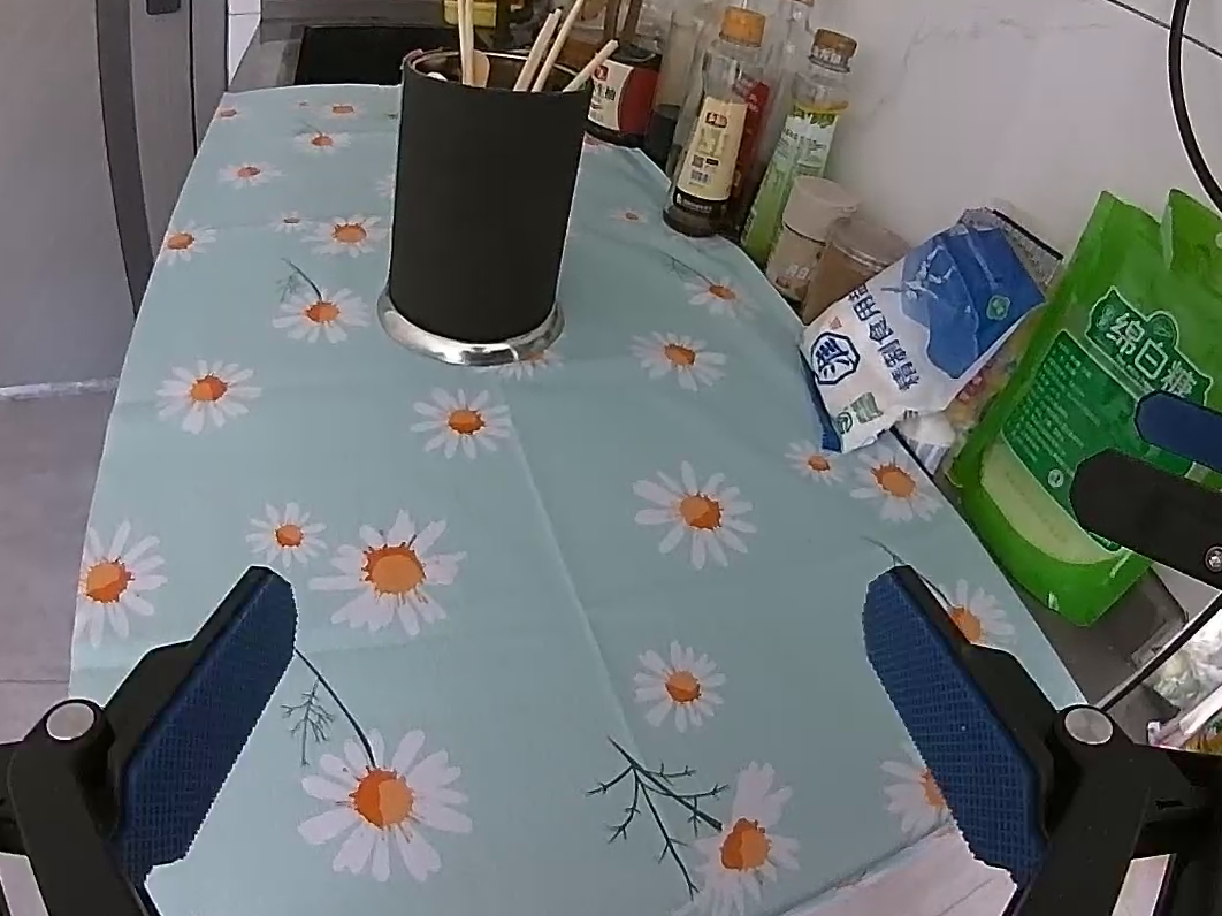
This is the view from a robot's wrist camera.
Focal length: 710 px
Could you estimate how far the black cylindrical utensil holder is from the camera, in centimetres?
35.2 cm

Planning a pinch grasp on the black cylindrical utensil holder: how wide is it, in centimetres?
9.9 cm

